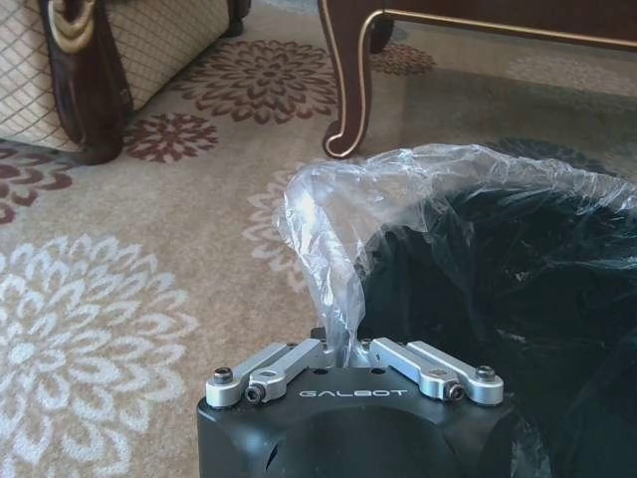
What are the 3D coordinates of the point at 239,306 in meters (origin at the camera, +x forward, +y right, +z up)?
(0.624, -0.128, -0.098)

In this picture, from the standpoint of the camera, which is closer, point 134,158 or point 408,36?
point 134,158

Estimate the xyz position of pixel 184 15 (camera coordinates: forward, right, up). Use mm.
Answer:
(1052, -367, 620)

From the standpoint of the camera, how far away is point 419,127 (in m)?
1.060

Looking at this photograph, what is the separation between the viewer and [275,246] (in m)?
0.719

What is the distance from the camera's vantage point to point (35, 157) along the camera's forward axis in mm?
858

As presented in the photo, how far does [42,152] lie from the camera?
87.0 centimetres

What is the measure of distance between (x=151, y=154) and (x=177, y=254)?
1.089 feet

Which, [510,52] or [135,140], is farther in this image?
[510,52]

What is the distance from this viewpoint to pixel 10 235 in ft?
2.286

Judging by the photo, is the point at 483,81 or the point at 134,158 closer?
the point at 134,158

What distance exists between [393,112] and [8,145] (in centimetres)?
95.5

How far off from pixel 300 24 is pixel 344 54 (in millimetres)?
979

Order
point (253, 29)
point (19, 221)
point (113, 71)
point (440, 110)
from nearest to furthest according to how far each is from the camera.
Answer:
point (19, 221)
point (113, 71)
point (440, 110)
point (253, 29)

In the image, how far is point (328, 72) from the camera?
1.269m

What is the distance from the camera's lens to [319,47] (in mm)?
1416

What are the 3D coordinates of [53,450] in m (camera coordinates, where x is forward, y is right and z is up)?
(0.465, -0.319, -0.246)

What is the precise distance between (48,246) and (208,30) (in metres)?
0.864

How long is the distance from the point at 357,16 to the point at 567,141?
2.341 ft

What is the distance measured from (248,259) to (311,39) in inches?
44.28

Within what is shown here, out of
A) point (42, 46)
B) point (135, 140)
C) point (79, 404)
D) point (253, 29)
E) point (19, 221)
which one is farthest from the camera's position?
point (253, 29)

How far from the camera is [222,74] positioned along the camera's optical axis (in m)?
1.212

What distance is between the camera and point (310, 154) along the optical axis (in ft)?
3.066
